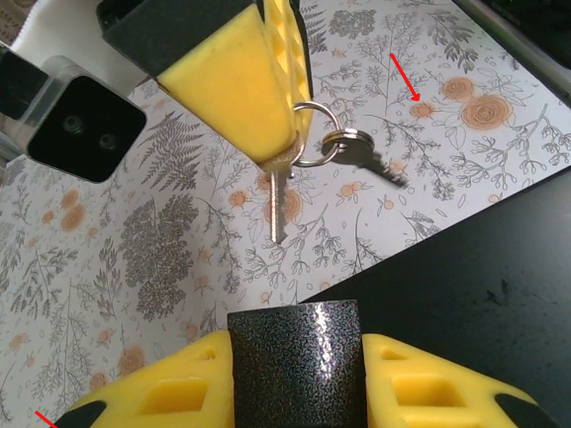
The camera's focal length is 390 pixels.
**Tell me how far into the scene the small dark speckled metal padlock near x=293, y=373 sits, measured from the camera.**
3.3 in

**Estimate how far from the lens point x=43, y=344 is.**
16.4 in

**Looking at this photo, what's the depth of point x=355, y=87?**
16.4 in

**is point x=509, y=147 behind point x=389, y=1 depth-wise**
No

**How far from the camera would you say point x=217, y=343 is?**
3.3 in

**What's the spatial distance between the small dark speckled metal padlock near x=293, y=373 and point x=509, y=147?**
12.0 in

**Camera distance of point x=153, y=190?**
18.5 in

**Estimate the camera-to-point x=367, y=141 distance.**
4.6 in

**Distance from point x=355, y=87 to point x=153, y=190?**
10.5 in

